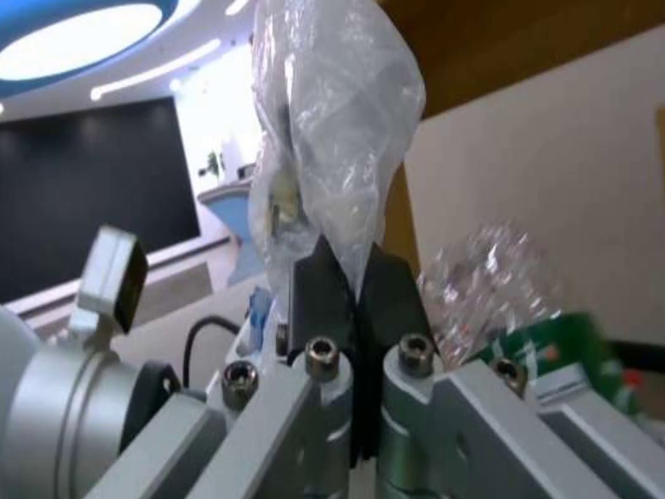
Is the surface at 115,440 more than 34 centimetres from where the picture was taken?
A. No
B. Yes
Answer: A
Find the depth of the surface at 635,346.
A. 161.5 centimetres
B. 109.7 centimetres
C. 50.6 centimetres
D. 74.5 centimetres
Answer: B
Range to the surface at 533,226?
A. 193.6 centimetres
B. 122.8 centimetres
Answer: B
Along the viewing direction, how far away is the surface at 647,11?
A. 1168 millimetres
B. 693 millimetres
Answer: B
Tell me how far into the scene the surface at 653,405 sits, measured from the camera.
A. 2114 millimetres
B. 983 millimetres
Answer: B
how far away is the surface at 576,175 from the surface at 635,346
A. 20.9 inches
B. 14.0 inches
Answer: B
